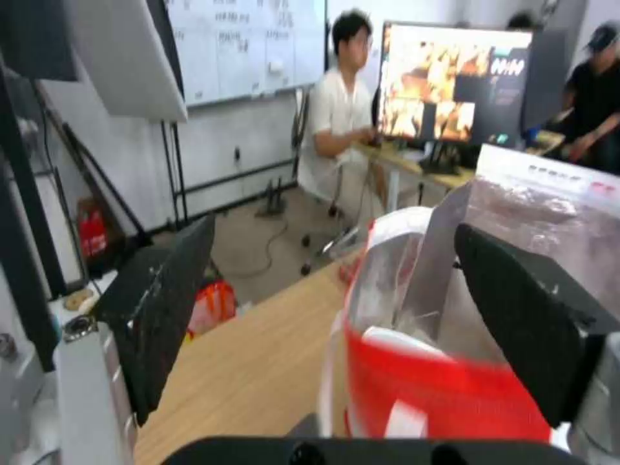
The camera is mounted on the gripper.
The direct distance between the point at 559,325 and the takeout bag seen at 445,393 works out to 0.6 feet.
The direct distance between the point at 145,107 and the point at 230,252 works out to 4.0 feet.
The direct distance between the point at 546,398 and the point at 264,148 works out to 10.9 feet.
The direct distance between the point at 507,89 and the point at 144,35 works out to 5.0 feet.
Along the camera's viewing axis, the takeout bag seen at 445,393 is 0.8 feet out.
The range offset of the point at 264,148 beyond the point at 230,252 is 2.4 feet.
Judging by eye, the point at 559,325 is 0.3 feet from the camera.
Of the point at 144,35 and the point at 546,398, the one sitting further away is the point at 144,35.
